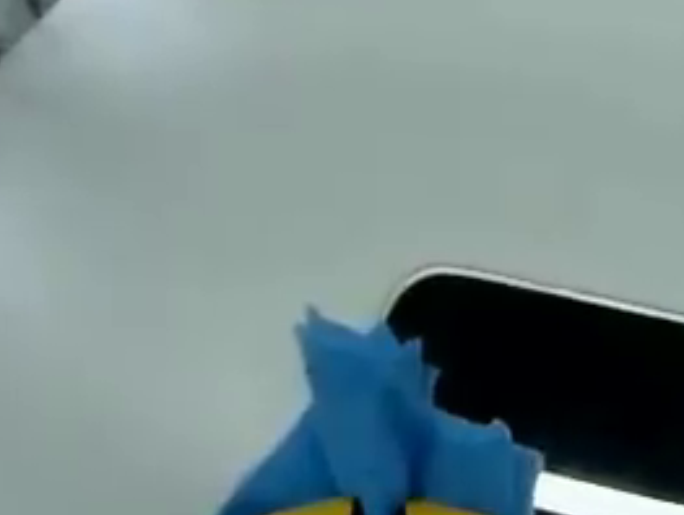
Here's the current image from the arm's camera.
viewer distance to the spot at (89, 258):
243 millimetres
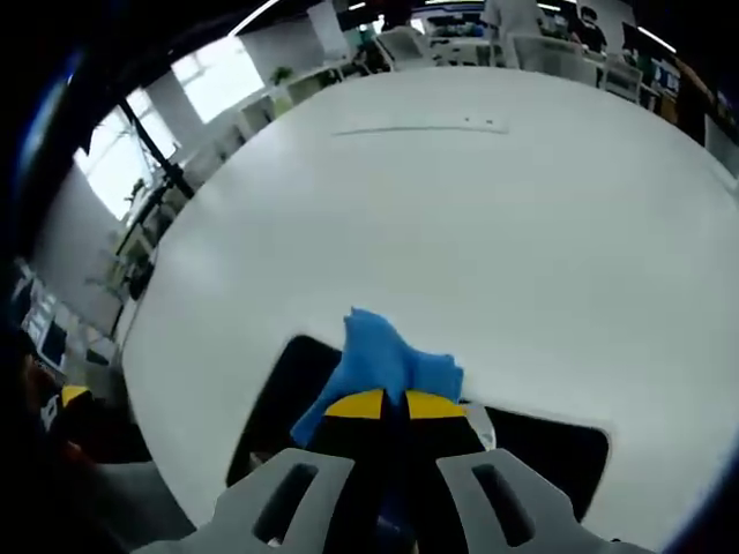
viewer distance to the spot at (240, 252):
258 millimetres
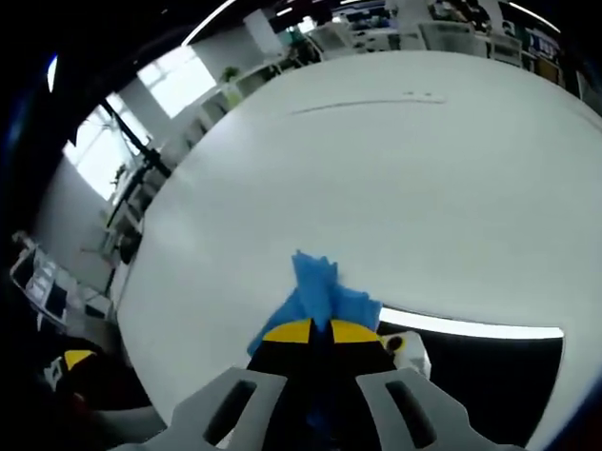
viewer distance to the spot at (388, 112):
248 millimetres
